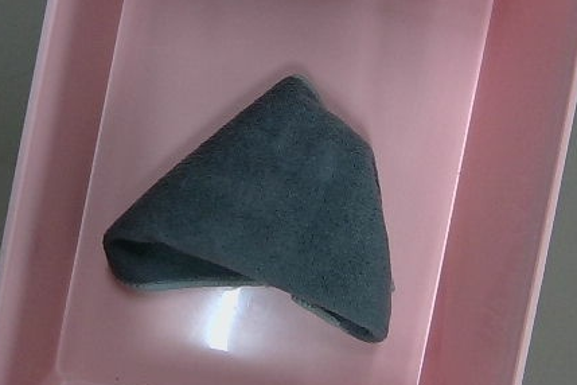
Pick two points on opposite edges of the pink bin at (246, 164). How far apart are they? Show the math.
Actual span ~ 24.5 cm
Endpoints: (26, 123), (550, 222)
Span in pixels = sqrt((550 - 26)**2 + (222 - 123)**2) = 533 px
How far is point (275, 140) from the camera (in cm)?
36.2
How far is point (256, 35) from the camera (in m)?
0.38
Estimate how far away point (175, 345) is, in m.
0.38
